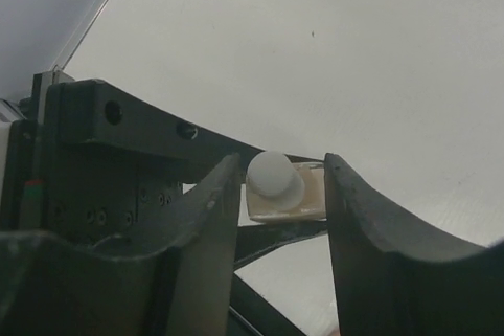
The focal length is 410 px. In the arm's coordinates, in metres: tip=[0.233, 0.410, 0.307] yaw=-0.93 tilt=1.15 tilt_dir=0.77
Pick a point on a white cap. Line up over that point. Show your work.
White cap: pixel (274, 178)
Going straight down, the gripper lands at: (367, 197)
Offset right in the image ≈ -0.006 m
Offset up in the image ≈ -0.004 m
Image right, in the arm's axes = (cos(yaw), sin(yaw)) = (cos(-0.93), sin(-0.93)) = (0.598, -0.802)
Image up, in the arm's axes = (-sin(yaw), cos(yaw)) = (0.802, 0.598)
Move = offset right × image right + offset up × image up = -0.006 × (0.598, -0.802) + (-0.004) × (0.802, 0.598) = (-0.007, 0.002) m
New position = tip + move = (0.233, 0.410) + (-0.007, 0.002) = (0.226, 0.412) m
Distance to move = √((-0.007)² + 0.002²) = 0.007 m
Lined up already (within 0.02 m)? 0.007 < 0.02, so yes
